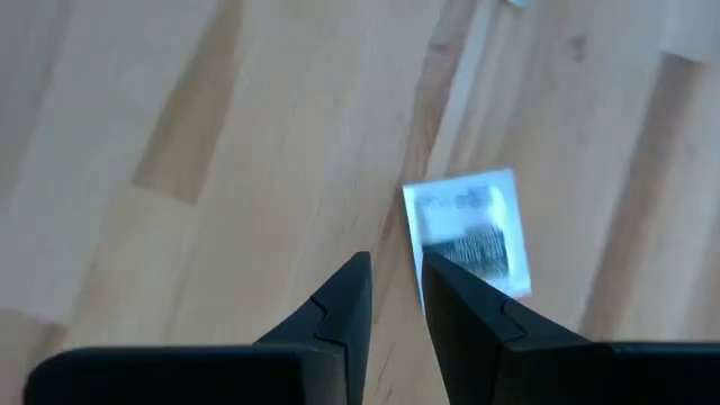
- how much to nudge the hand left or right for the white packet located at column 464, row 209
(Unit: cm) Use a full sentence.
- Seen from the wrist camera, the white packet located at column 464, row 209 is offset from the fingertips by 3.4 cm right.
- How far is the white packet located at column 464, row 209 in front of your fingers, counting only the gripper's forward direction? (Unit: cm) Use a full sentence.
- The approach-axis offset between the TCP and the white packet located at column 464, row 209 is 5.4 cm.
